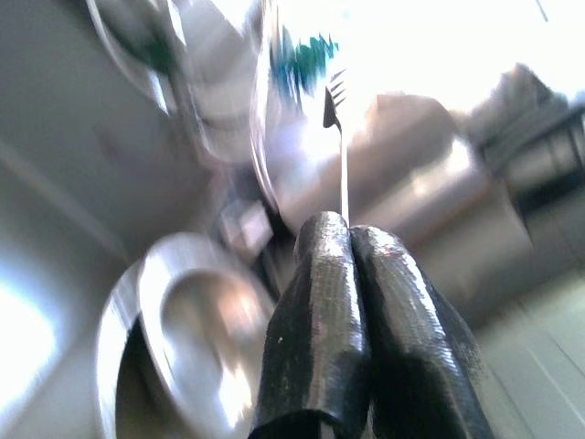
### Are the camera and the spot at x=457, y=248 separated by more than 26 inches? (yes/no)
No

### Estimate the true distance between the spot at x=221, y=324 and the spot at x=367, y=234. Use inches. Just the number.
8.2

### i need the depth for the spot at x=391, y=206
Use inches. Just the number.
14.2

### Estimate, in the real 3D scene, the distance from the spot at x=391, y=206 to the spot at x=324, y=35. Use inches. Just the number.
7.7

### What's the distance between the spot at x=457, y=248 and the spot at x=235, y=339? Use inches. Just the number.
8.9

